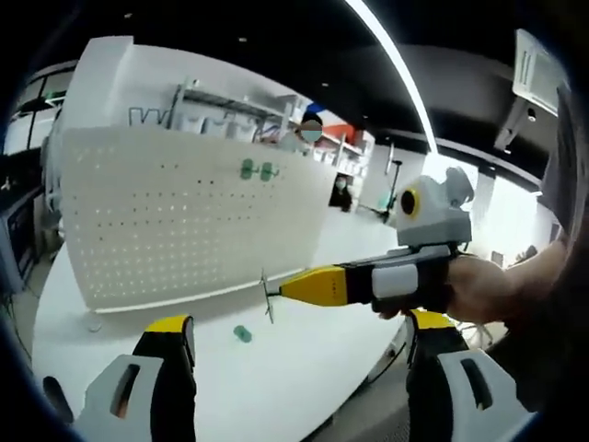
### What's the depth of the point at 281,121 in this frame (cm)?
Close to 278.2cm.

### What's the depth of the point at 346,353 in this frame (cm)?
Close to 35.5cm.

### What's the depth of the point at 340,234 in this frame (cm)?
Close to 122.6cm.

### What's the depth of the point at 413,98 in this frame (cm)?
Close to 207.1cm.

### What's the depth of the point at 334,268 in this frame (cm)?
Close to 13.4cm.

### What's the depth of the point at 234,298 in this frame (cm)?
Close to 45.7cm.

